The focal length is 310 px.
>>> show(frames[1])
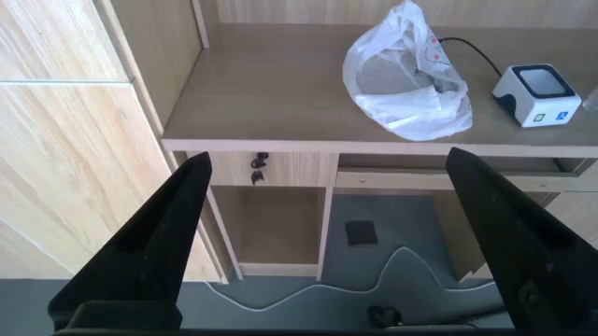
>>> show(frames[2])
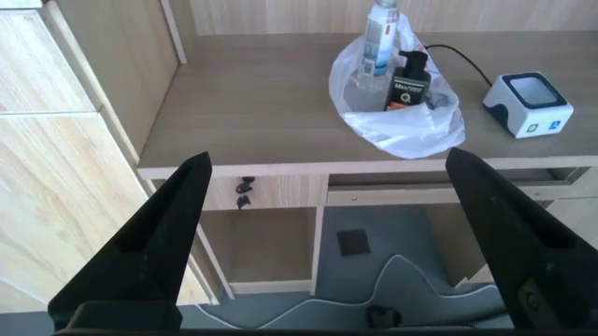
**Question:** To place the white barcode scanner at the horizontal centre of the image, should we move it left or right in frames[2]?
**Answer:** left

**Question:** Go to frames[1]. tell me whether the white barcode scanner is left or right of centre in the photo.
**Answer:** right

